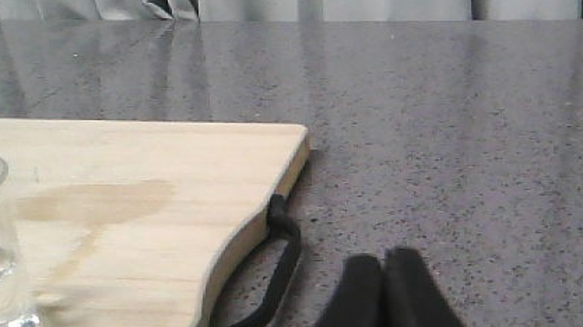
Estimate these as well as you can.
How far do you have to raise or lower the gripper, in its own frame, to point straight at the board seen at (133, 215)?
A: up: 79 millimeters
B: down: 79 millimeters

B

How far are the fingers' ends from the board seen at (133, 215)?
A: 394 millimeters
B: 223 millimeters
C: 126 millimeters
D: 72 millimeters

B

